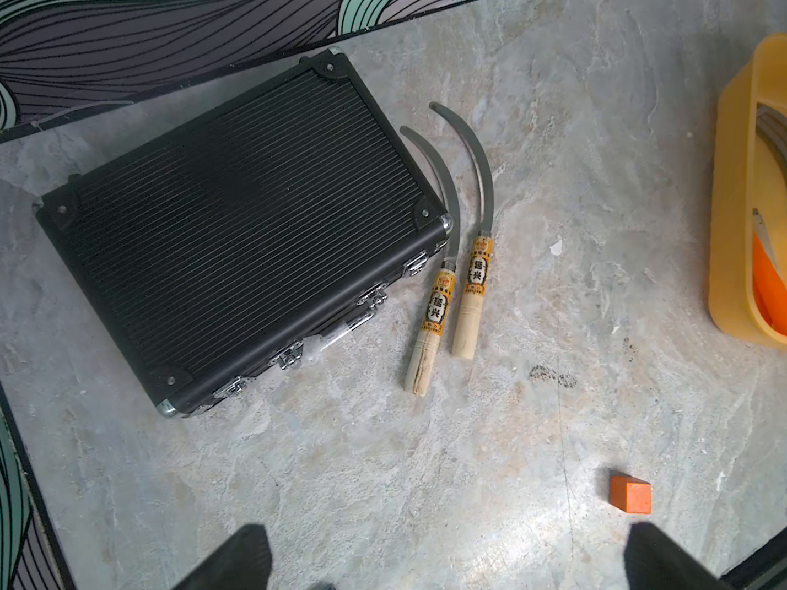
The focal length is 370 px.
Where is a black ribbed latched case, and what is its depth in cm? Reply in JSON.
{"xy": [234, 238], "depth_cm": 32.5}
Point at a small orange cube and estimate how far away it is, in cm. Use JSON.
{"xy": [631, 492], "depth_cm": 38.7}
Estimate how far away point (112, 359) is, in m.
0.35
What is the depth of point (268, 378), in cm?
37.3
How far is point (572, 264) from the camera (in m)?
0.44
